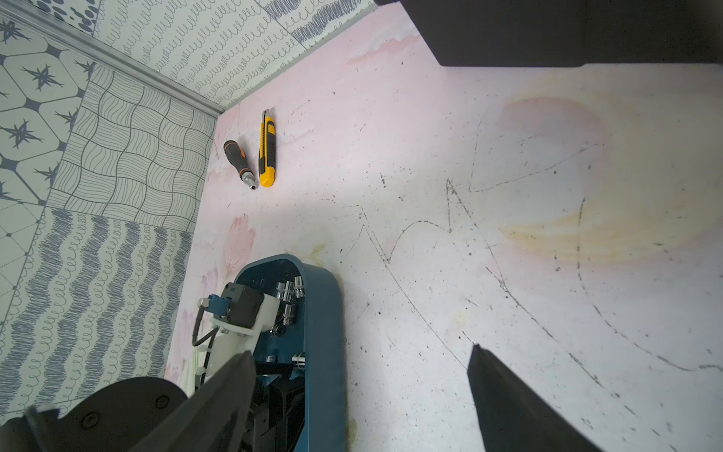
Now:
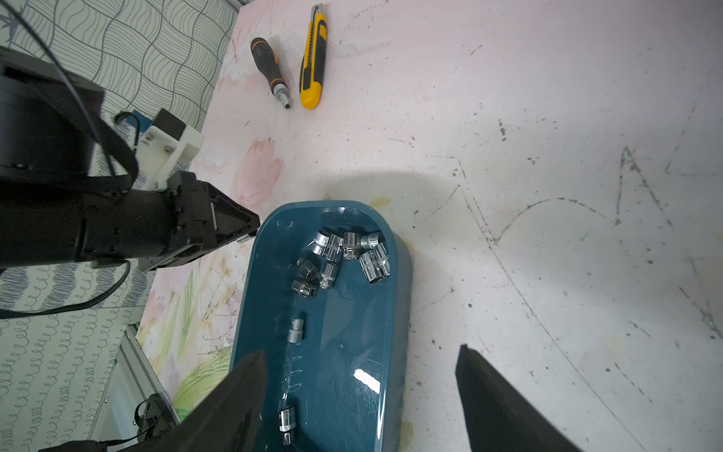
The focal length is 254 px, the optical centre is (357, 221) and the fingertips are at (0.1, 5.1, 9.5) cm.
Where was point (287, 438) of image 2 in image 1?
out of view
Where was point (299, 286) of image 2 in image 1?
[269, 327]
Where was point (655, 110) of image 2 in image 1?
[458, 152]
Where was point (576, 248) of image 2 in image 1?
[432, 254]
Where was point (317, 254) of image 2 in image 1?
[279, 299]
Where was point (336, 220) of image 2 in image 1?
[290, 269]
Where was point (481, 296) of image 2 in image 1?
[385, 304]
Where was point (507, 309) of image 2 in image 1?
[400, 309]
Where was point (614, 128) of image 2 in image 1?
[440, 167]
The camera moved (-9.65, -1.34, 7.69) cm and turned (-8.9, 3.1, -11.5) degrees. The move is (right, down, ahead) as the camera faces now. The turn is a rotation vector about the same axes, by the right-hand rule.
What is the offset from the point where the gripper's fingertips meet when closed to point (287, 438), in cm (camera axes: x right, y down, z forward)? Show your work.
In image 1: out of view, so can't triangulate
Depth: about 26.0 cm
Right of the camera: about -7.2 cm
Down from the camera: about 20.8 cm
Offset = (right, down, depth) - fingertips = (-7.2, 20.8, 26.0) - (0.1, 5.1, 9.5) = (-7.3, 15.7, 16.5) cm
If I closed now, would that point be between the fingertips? no
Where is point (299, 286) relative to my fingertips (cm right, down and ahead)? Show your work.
In image 1: (269, 327)
Lens distortion: small
With the camera's turn undone = (269, 327) rotated by (8.9, -3.1, 11.5) degrees = (243, 265)
Disparity in x = 243 - 299 = -56 px
Pixels from centre = 243 - 357 = -114 px
Depth = (focal length * move right - pixels from centre * move ahead) / disparity = (254 * (-9.65) - (-114) * 7.69) / (-56) = (-2451.1 - (-876.66)) / (-56) = -1574.44 / (-56) = 28.1 cm
Right of the camera: about -6.4 cm
Down from the camera: about 6.7 cm
Offset = (right, down, depth) - fingertips = (-6.4, 6.7, 28.1) - (0.1, 5.1, 9.5) = (-6.5, 1.6, 18.6) cm
If I closed now, would that point be between the fingertips? no
